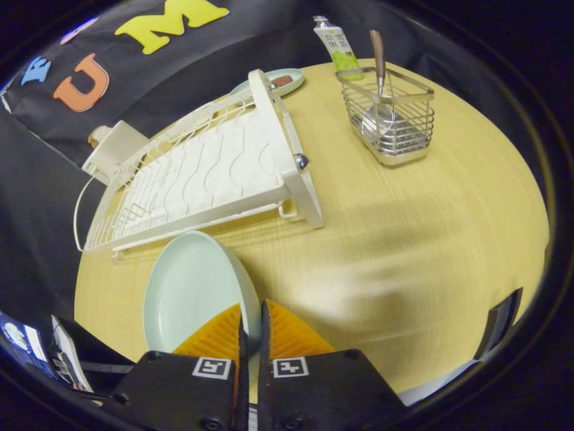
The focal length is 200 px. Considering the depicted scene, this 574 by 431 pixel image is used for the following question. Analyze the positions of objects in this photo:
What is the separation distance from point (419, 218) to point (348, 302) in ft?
0.389

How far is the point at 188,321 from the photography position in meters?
0.172

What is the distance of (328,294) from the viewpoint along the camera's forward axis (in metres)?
0.161

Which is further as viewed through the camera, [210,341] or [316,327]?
[316,327]

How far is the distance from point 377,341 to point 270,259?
0.459 ft

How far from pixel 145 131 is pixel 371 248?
93.4 centimetres

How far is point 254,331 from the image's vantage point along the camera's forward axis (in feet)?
0.325

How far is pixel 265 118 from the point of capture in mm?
120

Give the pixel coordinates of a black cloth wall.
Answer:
(18, 181)

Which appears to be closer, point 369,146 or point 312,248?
point 312,248

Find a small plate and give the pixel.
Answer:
(295, 77)

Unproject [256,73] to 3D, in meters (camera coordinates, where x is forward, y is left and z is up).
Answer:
(0.132, 0.019, 0.144)

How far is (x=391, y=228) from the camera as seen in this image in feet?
0.587

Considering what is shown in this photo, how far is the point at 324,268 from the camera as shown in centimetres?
17.7

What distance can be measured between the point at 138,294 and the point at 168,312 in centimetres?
10.1

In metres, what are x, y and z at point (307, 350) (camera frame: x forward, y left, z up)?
(0.075, -0.013, -0.073)

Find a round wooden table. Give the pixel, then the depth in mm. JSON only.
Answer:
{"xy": [412, 230], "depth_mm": 170}

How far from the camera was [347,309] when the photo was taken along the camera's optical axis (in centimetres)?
14.9

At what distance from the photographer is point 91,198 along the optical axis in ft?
1.966

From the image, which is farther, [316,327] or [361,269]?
[361,269]
